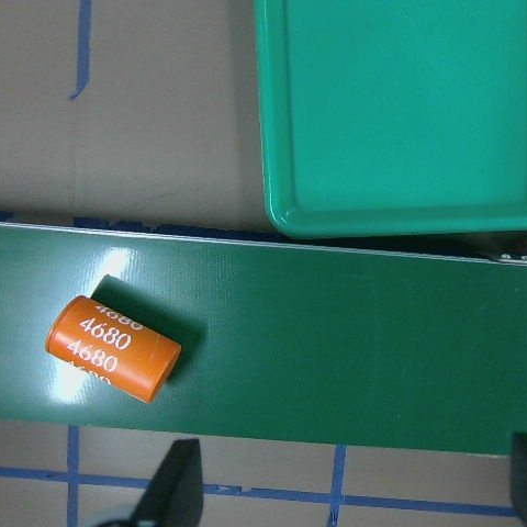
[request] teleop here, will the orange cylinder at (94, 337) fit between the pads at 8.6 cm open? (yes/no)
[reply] Yes.
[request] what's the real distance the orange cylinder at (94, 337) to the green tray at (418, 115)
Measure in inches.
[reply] 11.9 in.
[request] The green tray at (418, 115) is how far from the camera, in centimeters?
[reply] 42.2 cm.
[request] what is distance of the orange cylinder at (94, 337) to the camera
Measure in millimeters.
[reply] 358 mm.
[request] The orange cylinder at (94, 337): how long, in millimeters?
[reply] 85 mm.
